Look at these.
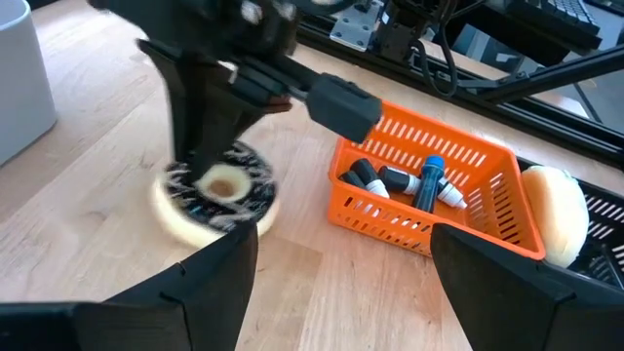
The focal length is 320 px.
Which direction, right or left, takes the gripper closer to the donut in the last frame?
Left
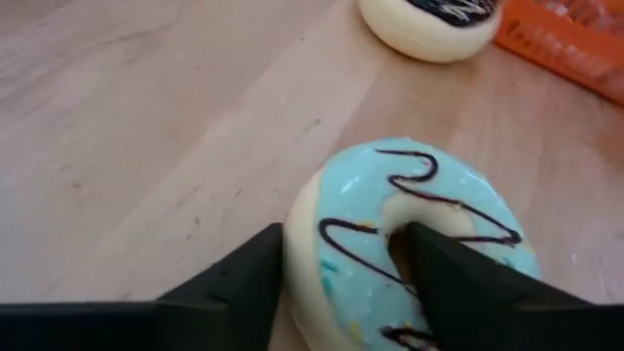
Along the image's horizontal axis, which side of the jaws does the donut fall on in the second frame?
Right
